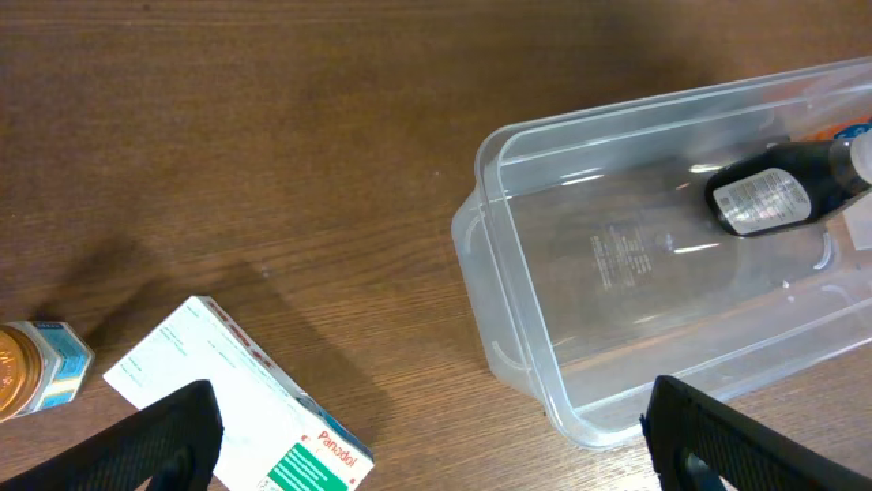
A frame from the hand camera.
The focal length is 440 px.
So in this shot, is the dark bottle right or left of the container @ (47, 359)?
=> Right.
in the picture, is the container @ (47, 359) down or up relative to the dark bottle?
=> Down.
Does forward motion of 40 centimetres put the gripper's fingertips on the near side of the point level with the dark bottle? True or false?
=> False.
